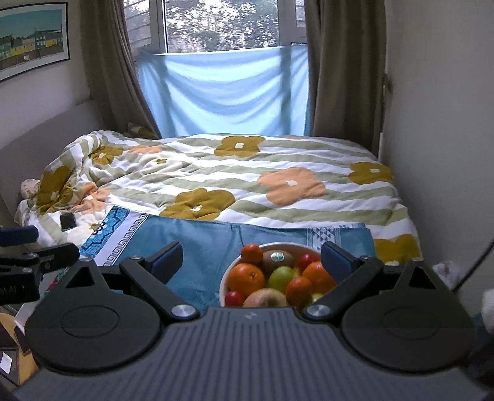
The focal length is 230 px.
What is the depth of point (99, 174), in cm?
106.7
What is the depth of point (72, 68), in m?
1.190
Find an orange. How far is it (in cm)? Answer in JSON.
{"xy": [246, 277], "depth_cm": 33.1}
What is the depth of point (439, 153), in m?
0.696
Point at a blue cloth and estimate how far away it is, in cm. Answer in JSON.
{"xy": [253, 91], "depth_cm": 153.6}
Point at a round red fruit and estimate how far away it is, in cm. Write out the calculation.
Location: (306, 259)
Opposite edges: (298, 267), (313, 255)
Span in pixels = sqrt((313 - 298)**2 + (267 - 255)**2) = 19 px
Actual span ~ 3.3 cm
Distance = focal length * actual span / span in pixels = 230 * 3.3 / 19 = 39.9 cm
